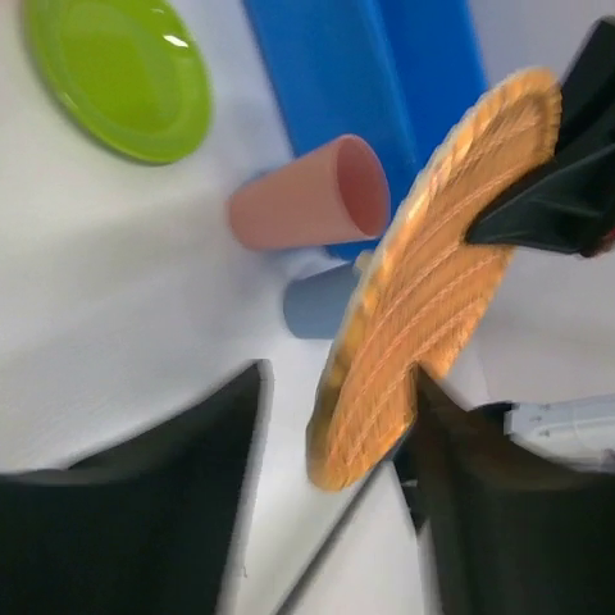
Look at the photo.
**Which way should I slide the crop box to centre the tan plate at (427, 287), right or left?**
right

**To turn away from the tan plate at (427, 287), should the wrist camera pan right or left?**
left

